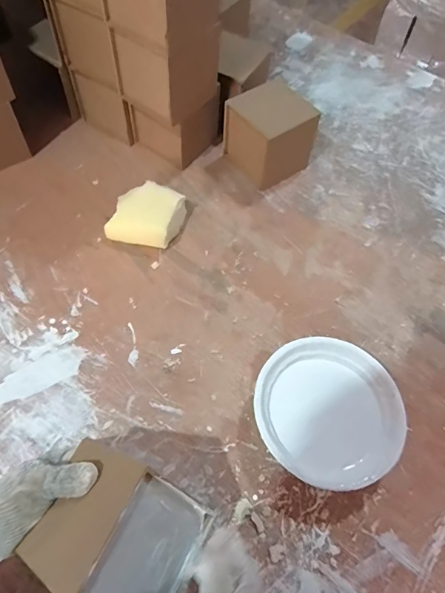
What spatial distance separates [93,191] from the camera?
0.685 m

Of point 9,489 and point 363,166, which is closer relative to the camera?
point 9,489

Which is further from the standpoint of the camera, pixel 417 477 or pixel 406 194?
pixel 406 194

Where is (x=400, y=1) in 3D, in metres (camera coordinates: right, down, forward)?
(0.643, -1.067, 1.511)

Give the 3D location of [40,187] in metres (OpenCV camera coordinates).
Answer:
(-0.302, -0.180, 0.676)

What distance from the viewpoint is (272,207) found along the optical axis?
697 mm

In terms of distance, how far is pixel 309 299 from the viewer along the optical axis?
24.17 inches

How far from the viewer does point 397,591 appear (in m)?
0.443

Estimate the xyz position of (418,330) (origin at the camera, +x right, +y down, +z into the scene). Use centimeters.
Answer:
(28.4, 4.9, 60.1)

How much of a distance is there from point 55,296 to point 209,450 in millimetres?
306

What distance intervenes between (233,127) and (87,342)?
1.444 ft

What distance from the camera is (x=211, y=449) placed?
50.2cm

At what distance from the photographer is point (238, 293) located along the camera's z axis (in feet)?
2.002

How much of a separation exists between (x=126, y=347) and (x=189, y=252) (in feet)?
0.591

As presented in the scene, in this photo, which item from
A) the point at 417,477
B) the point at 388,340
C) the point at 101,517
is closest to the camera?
the point at 101,517

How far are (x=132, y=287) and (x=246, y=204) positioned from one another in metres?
0.244

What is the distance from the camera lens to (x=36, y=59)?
2.301 feet

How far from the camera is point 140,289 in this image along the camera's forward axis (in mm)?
597

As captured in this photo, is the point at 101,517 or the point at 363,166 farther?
the point at 363,166

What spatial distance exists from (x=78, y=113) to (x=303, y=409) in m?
0.657

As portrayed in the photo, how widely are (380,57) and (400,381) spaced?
0.731 m

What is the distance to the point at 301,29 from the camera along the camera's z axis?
943 millimetres

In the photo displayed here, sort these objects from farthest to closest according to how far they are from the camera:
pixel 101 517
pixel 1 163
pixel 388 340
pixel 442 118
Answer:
pixel 442 118 → pixel 1 163 → pixel 388 340 → pixel 101 517
